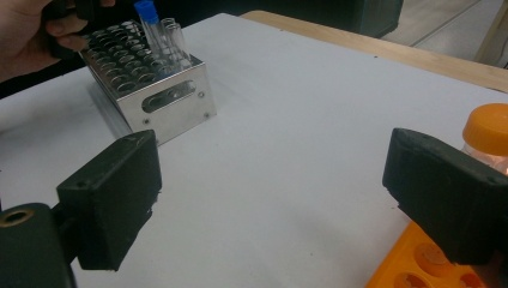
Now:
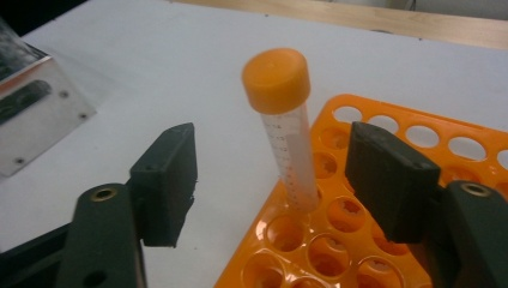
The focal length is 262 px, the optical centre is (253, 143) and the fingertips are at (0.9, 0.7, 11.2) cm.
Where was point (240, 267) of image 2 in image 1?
[389, 279]
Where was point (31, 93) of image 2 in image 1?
[182, 89]
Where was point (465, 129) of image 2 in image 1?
out of view
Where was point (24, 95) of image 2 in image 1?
[177, 90]
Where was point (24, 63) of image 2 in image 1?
[181, 64]
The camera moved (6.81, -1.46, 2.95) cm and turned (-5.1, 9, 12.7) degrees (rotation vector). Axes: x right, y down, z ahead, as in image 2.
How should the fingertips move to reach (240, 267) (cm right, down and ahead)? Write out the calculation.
Same point in image 1: (389, 279)
Lens distortion: small
With the camera's turn undone = (389, 279) rotated by (5.1, -9, -12.7) degrees = (358, 218)
Disparity in x = 358 - 240 = 118 px
Pixels from centre = 358 - 253 = 105 px
Depth = (focal length · move right - pixels from centre · move ahead) / disparity = (262 · 6.81 - 105 · 2.95) / 118 = (1784.22 - 309.75) / 118 = 1474.47 / 118 = 12.5 cm
Right of the camera = (x - centre x) · depth / focal length = (240 - 253) · 12.5 / 262 = -0.6 cm
Down from the camera = (y - centre y) · depth / focal length = (267 - 143) · 12.5 / 262 = 5.9 cm
Offset = (right, down, depth) - fingertips = (-0.6, 5.9, 12.5) - (0.9, 0.7, 11.2) = (-1.5, 5.2, 1.3) cm
Between the fingers? no
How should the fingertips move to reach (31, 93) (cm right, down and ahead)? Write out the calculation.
Same point in image 1: (182, 89)
Lens distortion: small
With the camera's turn undone = (182, 89) rotated by (5.1, -9, -12.7) degrees = (120, 83)
Disparity in x = 120 - 31 = 89 px
Pixels from centre = 120 - 253 = -133 px
Depth = (focal length · move right - pixels from centre · move ahead) / disparity = (262 · 6.81 - (-133) · 2.95) / 89 = (1784.22 - (-392.35)) / 89 = 2176.57 / 89 = 24.5 cm
Right of the camera ≈ -21.1 cm
Down from the camera ≈ -4.8 cm
Offset = (right, down, depth) - fingertips = (-21.1, -4.8, 24.5) - (0.9, 0.7, 11.2) = (-22.0, -5.5, 13.3) cm
Between the fingers? no
